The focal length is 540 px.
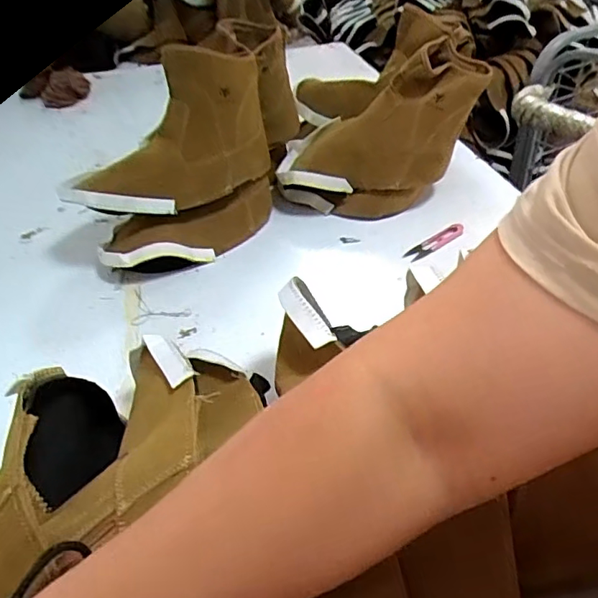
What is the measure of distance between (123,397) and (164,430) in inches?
8.01

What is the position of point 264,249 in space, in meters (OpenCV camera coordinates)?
(-0.048, -0.069, 0.740)

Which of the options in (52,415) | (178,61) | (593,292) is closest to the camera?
(593,292)

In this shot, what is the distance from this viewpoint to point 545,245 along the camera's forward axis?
7.46 inches

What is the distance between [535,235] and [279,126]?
74.1 centimetres

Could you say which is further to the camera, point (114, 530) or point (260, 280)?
point (260, 280)

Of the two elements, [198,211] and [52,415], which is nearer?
[52,415]

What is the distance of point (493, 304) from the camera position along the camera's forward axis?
20.1 cm

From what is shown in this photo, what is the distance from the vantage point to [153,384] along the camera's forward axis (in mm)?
414

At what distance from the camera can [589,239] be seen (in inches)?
6.98

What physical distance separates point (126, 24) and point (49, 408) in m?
1.506

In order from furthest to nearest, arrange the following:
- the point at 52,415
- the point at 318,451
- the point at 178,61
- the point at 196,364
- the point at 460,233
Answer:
the point at 460,233
the point at 178,61
the point at 196,364
the point at 52,415
the point at 318,451

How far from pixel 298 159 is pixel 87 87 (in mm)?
804

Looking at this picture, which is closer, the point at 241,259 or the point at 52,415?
the point at 52,415

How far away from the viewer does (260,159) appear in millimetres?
753

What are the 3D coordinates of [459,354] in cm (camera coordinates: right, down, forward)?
(6.1, 2.1, 20.5)

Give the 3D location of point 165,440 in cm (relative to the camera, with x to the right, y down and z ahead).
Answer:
(-8.5, 9.0, 34.5)

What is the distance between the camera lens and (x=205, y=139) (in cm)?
69.7

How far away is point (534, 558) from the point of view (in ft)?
0.978

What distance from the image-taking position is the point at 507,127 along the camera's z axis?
1.653m

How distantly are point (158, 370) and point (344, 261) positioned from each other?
0.366m

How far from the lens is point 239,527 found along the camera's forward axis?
0.227 metres

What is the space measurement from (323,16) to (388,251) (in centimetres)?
146.0
